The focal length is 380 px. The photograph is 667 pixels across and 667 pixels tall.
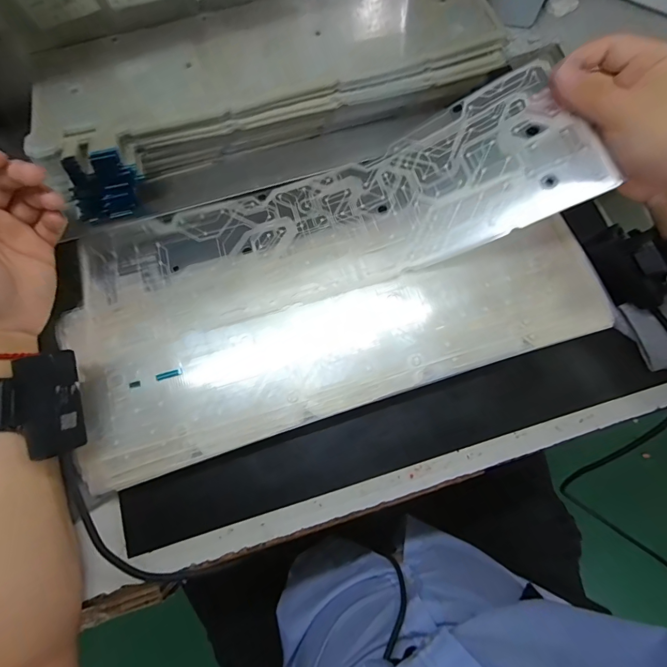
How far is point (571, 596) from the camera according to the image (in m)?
0.492

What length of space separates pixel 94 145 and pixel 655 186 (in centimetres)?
44.5

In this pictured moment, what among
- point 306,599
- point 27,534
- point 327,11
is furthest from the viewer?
point 306,599

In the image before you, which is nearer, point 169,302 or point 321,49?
point 169,302

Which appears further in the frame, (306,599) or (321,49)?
(306,599)

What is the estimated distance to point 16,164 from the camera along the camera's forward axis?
0.786ft

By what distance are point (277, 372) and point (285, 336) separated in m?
0.029

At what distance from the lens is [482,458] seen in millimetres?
311

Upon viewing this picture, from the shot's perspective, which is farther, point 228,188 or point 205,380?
point 228,188

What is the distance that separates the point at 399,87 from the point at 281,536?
0.407 meters

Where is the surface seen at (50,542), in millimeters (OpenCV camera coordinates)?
(-200, 147, 269)

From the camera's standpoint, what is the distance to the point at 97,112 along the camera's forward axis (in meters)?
0.324

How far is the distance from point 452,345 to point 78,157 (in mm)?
347

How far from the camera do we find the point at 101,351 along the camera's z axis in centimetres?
30.4

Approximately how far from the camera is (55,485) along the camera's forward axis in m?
0.277

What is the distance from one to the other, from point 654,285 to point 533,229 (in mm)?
101

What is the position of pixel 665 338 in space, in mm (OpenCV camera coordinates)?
(281, 4, 328)

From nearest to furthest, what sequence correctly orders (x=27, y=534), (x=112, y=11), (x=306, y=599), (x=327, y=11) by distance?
(x=27, y=534)
(x=112, y=11)
(x=327, y=11)
(x=306, y=599)

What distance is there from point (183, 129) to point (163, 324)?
179mm

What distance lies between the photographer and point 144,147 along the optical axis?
335 millimetres

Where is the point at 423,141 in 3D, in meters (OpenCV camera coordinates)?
(0.078, -0.167, 0.324)

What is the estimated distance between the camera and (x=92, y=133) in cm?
31.6

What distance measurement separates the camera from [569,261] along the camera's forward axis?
1.061 ft
